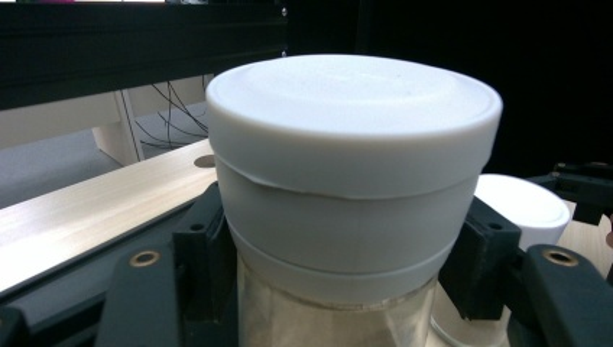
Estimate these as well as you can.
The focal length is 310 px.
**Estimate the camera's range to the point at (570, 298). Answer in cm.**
6.0 centimetres

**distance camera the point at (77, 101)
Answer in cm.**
135.1 centimetres

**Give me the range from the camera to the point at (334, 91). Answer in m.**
0.071 metres

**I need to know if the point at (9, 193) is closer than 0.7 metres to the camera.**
Nope

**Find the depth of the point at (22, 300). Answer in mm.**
279 millimetres

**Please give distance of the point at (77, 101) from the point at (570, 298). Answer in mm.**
1695 millimetres

